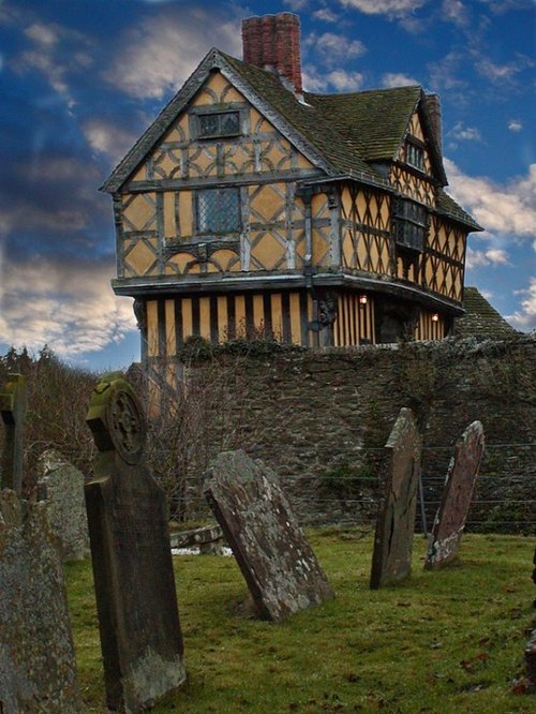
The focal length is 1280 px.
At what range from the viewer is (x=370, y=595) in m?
12.2

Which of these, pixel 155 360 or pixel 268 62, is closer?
pixel 155 360

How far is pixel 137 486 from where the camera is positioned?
9102 mm

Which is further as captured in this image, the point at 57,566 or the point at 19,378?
the point at 19,378

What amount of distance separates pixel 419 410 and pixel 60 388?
768 cm

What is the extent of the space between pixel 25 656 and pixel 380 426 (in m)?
15.8

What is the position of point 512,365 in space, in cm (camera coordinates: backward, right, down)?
(-2142, 410, 13)

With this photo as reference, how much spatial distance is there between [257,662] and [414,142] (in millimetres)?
23554

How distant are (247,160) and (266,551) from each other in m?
18.3

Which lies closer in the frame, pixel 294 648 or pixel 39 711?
pixel 39 711

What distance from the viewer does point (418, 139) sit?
106ft

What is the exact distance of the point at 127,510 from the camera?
8859 millimetres

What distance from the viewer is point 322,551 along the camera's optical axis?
16.2 metres

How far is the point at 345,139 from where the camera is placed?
31.2 metres

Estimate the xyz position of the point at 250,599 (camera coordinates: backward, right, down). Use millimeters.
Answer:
(-11680, -161, 2214)

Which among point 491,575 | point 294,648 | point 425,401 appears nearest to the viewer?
point 294,648

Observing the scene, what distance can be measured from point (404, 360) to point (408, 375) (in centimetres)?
31

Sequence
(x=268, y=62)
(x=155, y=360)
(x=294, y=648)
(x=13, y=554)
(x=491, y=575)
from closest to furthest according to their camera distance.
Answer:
(x=13, y=554) < (x=294, y=648) < (x=491, y=575) < (x=155, y=360) < (x=268, y=62)

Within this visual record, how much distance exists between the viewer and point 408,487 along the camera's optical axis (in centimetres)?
1331

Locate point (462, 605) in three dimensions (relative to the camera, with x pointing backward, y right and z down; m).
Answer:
(-11.80, 1.79, 2.29)

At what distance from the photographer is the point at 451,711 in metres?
8.26

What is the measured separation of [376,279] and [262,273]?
9.09 ft

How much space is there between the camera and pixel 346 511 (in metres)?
21.7
